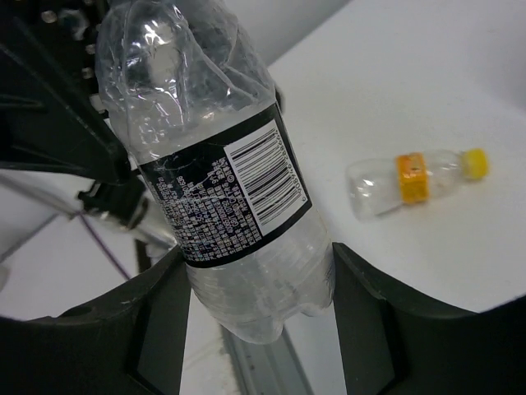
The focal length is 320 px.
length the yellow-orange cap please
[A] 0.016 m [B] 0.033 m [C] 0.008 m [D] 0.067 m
[B] 0.033 m
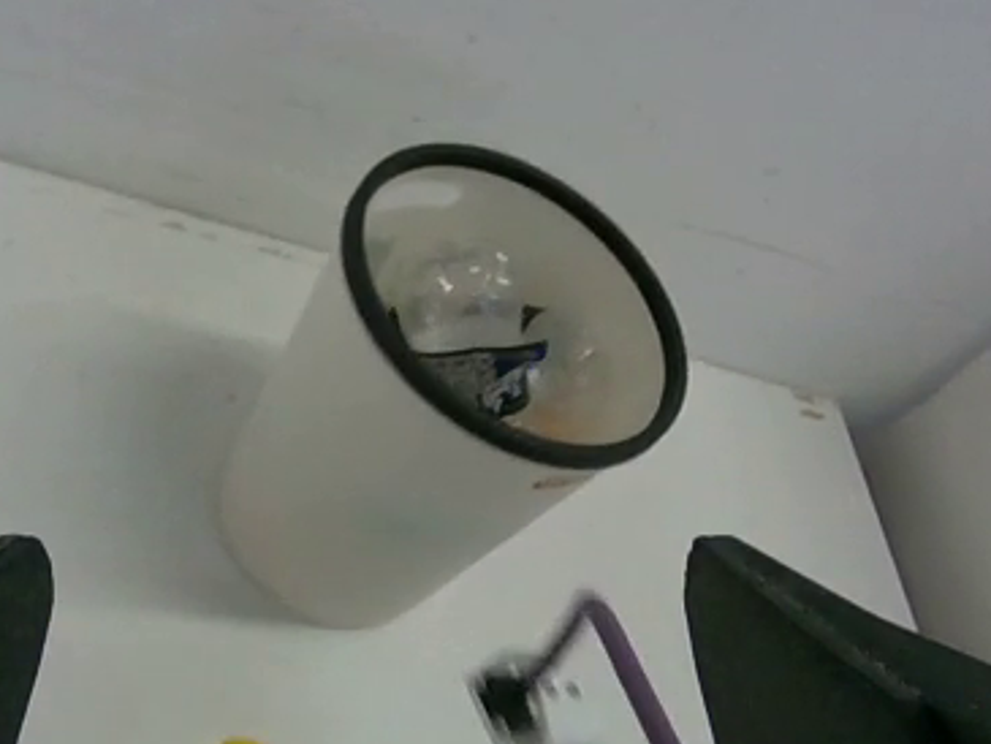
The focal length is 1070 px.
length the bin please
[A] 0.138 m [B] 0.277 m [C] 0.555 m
[B] 0.277 m
